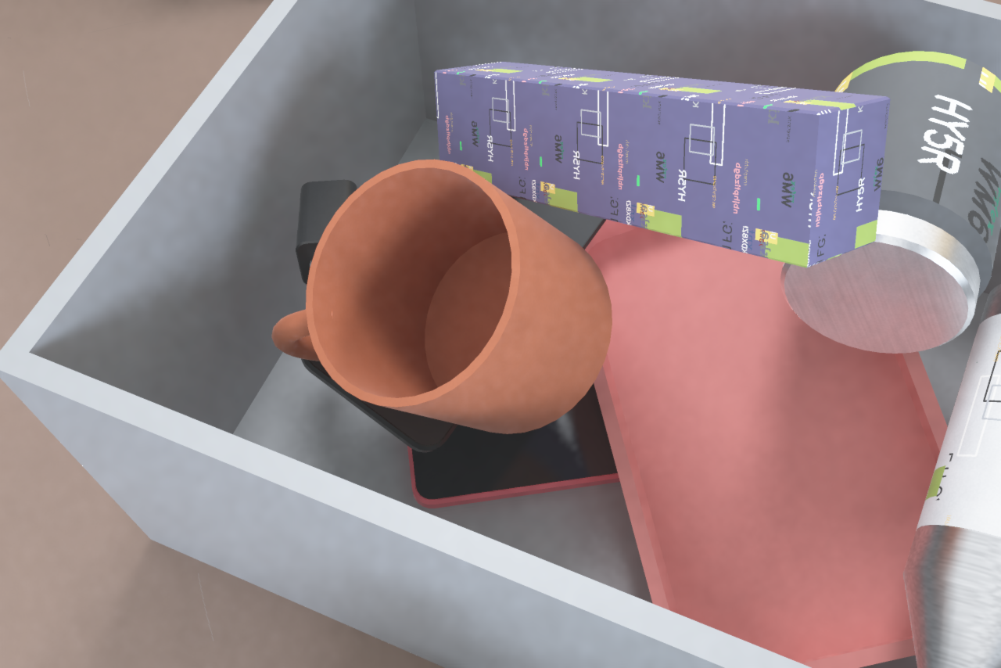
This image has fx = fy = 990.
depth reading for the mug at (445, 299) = 41.5cm
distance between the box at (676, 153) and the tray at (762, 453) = 17.2cm
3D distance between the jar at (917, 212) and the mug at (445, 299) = 18.5cm
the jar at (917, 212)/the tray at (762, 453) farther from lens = the tray
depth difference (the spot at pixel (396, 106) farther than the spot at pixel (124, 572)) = 9.0cm
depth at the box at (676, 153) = 32.8cm
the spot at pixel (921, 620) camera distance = 34.8cm
